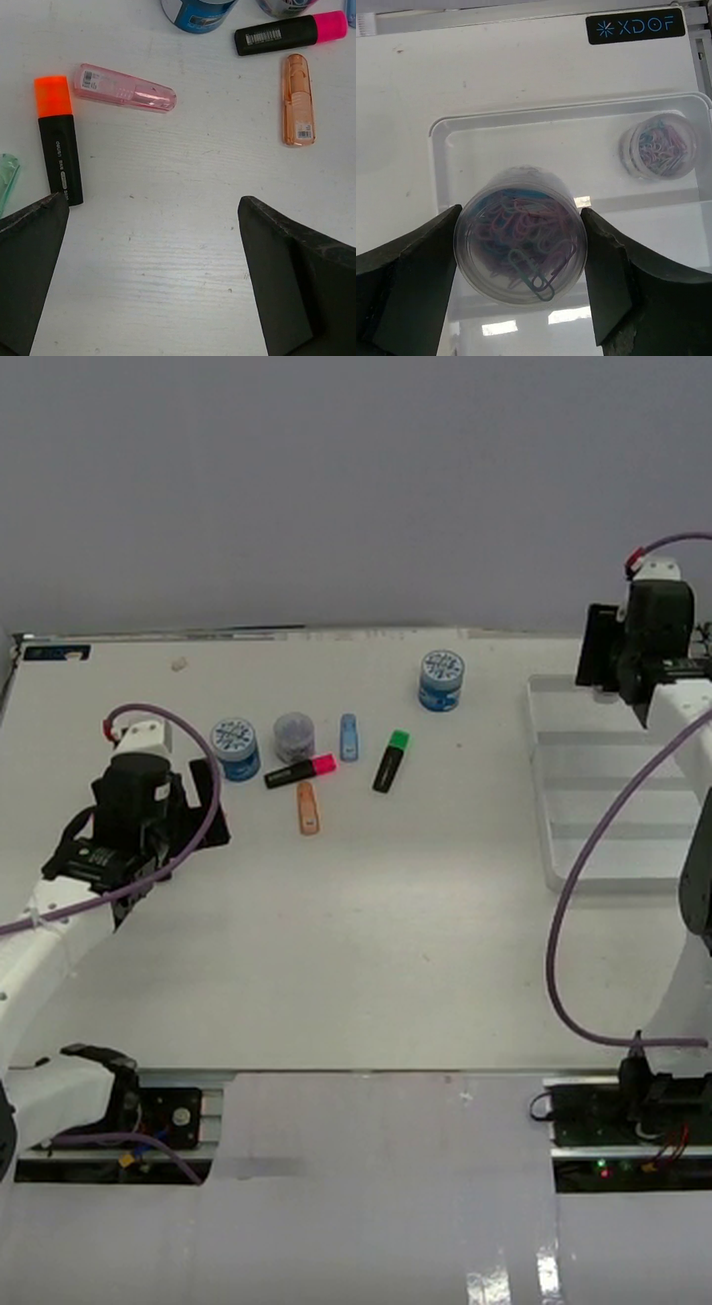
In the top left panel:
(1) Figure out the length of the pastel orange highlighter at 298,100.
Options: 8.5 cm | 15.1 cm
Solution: 8.5 cm
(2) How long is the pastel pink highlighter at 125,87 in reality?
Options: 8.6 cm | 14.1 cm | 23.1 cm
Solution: 8.6 cm
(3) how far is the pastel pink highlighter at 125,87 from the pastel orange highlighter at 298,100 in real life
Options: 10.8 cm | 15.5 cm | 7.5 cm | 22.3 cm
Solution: 15.5 cm
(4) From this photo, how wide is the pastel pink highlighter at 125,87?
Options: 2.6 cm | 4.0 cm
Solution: 2.6 cm
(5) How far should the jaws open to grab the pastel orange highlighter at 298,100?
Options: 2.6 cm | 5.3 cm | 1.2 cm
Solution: 2.6 cm
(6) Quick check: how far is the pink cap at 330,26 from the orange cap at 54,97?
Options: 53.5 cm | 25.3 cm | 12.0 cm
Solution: 25.3 cm
